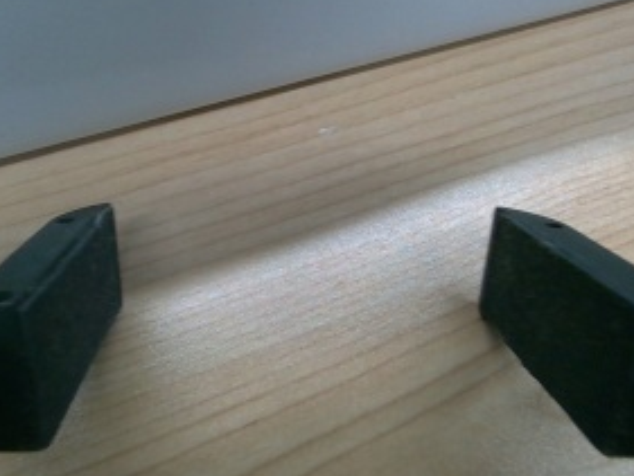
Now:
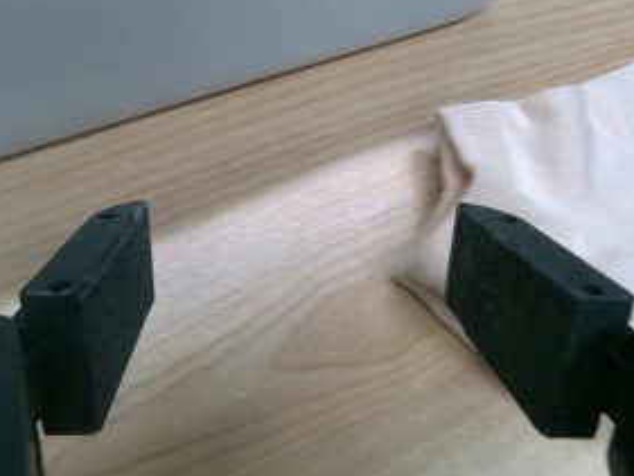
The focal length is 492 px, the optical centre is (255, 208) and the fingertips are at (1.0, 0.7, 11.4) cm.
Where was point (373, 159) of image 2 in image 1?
out of view
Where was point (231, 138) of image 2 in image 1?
[451, 107]
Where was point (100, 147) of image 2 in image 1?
[291, 108]
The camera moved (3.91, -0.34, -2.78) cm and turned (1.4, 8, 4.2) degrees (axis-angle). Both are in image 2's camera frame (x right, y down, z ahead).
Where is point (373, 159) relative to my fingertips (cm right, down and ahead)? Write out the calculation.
Match in image 1: out of view, so can't triangulate
Estimated depth ~ 16.4 cm
Right of the camera = (x - centre x) * depth / focal length = (373 - 255) * 16.4 / 492 = 3.9 cm
Down from the camera = (y - centre y) * depth / focal length = (159 - 208) * 16.4 / 492 = -1.6 cm
From the fingertips = (right, down, depth) - fingertips = (3.9, -1.6, 16.4) - (1.0, 0.7, 11.4) = (2.9, -2.3, 5.0) cm
Between the fingers? no
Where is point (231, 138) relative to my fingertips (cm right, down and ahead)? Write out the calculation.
Match in image 1: (451, 107)
Lens distortion: small
With the camera's turn undone = (451, 107) rotated by (-1.4, -8, -4.2) degrees = (367, 113)
Shift in x = 367 - 231 = 136 px
Pixels from centre = 367 - 255 = 112 px
Depth = (focal length * move right - pixels from centre * move ahead) / shift = (492 * 3.91 - 112 * (-2.78)) / 136 = (1923.72 - (-311.36)) / 136 = 2235.08 / 136 = 16.4 cm
Right of the camera = (x - centre x) * depth / focal length = (231 - 255) * 16.4 / 492 = -0.8 cm
Down from the camera = (y - centre y) * depth / focal length = (138 - 208) * 16.4 / 492 = -2.3 cm
From the fingertips = (right, down, depth) - fingertips = (-0.8, -2.3, 16.4) - (1.0, 0.7, 11.4) = (-1.8, -3.0, 5.0) cm
Between the fingers? no
